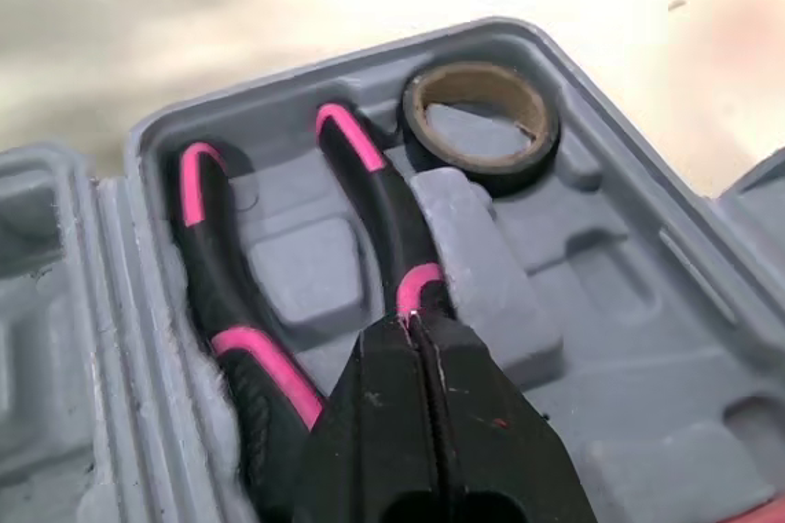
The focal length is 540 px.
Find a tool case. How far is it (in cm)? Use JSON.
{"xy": [83, 493], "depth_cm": 10.0}
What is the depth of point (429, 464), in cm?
5.9
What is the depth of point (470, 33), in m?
0.149
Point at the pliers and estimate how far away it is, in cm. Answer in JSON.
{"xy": [275, 397], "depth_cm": 10.4}
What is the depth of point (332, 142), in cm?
14.0
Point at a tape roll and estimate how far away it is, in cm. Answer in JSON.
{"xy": [457, 83], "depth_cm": 15.0}
